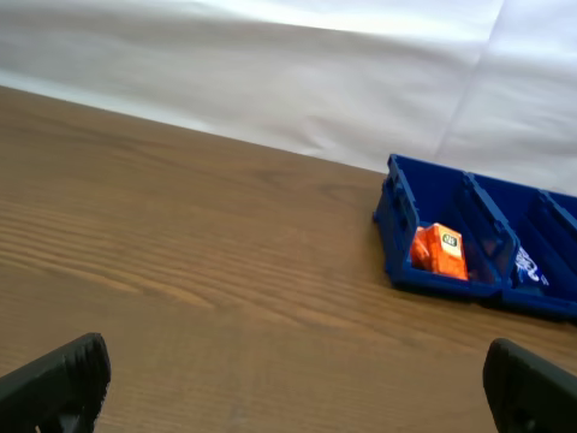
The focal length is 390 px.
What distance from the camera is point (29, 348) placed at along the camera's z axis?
10.18 inches

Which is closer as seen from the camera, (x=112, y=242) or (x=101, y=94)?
(x=112, y=242)

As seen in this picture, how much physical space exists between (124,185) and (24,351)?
0.733 feet

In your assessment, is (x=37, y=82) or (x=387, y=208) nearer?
(x=387, y=208)

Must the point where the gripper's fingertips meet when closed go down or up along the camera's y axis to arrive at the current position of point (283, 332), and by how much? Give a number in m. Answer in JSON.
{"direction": "down", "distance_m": 0.058}

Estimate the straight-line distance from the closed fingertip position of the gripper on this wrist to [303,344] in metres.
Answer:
0.22

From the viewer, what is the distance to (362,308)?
1.172 feet

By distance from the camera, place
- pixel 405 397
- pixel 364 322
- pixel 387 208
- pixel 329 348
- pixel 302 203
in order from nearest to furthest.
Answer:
pixel 405 397, pixel 329 348, pixel 364 322, pixel 387 208, pixel 302 203

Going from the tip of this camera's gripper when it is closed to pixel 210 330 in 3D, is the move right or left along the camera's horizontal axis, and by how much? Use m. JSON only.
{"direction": "left", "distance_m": 0.061}

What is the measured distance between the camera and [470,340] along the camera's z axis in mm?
350

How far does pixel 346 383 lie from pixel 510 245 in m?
0.20

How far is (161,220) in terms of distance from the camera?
0.40m

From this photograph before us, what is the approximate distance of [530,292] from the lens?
1.224 feet

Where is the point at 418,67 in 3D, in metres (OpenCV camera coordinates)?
(0.177, -0.202, 0.528)

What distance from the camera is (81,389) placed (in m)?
0.09

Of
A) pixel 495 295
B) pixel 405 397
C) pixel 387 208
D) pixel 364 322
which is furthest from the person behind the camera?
pixel 387 208

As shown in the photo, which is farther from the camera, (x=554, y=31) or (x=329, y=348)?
(x=554, y=31)

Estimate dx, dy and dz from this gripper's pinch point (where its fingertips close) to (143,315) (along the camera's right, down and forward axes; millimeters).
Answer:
(-113, 41, 205)

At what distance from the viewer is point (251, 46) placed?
1.764 feet

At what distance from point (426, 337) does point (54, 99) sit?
0.62 metres

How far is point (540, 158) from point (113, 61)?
0.65 metres

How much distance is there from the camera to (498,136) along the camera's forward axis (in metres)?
0.57

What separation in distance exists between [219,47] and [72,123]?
23.2 cm

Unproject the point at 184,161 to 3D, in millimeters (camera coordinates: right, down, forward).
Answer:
(-138, -73, 518)

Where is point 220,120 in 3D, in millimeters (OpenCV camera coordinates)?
(-104, -146, 597)

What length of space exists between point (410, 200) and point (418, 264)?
2.65 inches

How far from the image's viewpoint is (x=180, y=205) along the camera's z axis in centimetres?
43.3
